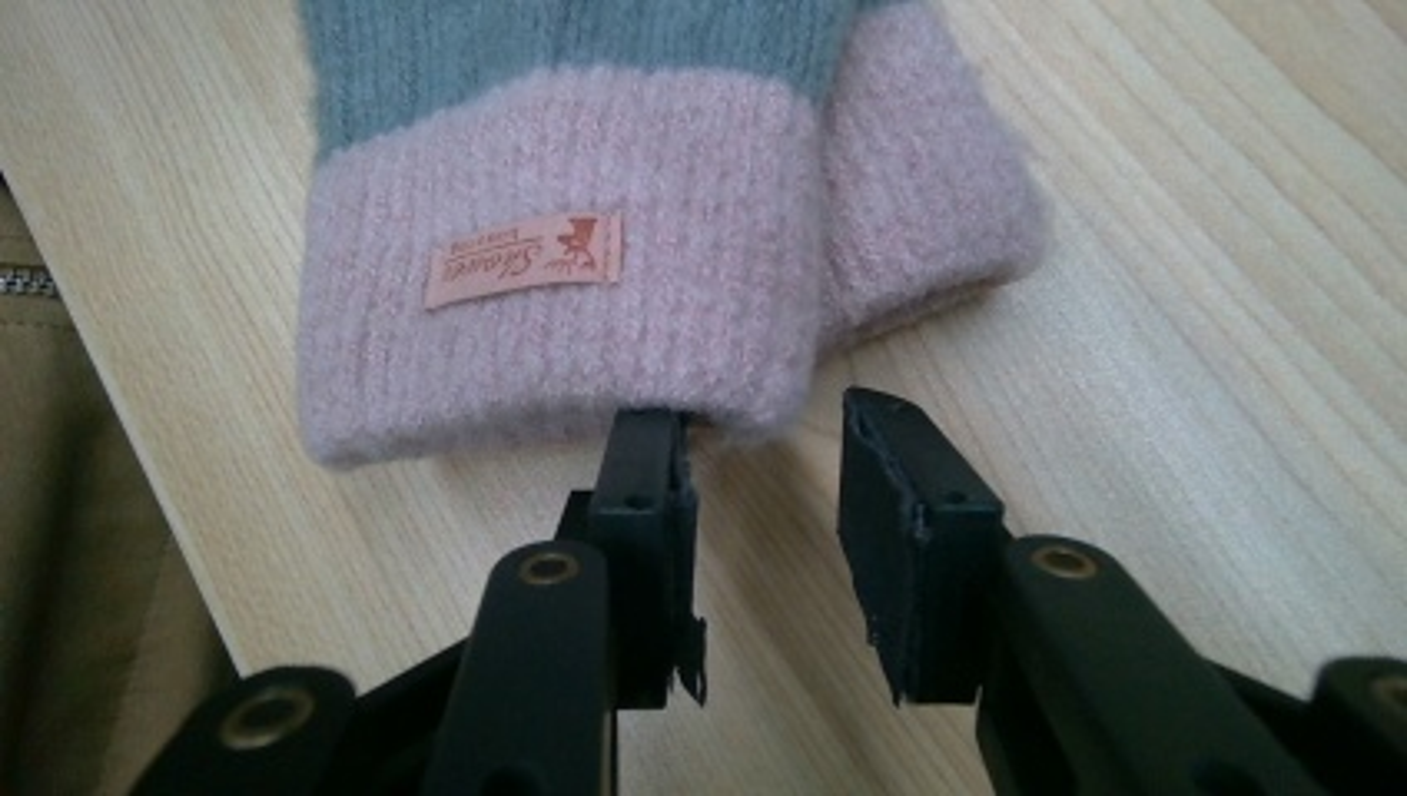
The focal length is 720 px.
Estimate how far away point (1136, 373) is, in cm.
12.3
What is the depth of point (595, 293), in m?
0.104
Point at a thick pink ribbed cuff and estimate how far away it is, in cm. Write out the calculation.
Position in the image: (681, 150)
Edge pixels: (303, 280), (822, 239)
Apparent size = sqrt((822 - 303)^2 + (280 - 239)^2) = 521 px
Actual size: about 8.3 cm
Depth = focal length * actual size / apparent size = 720 * 8.3 / 521 = 11.5 cm
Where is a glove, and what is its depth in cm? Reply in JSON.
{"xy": [934, 200], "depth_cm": 11.4}
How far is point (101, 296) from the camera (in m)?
0.142
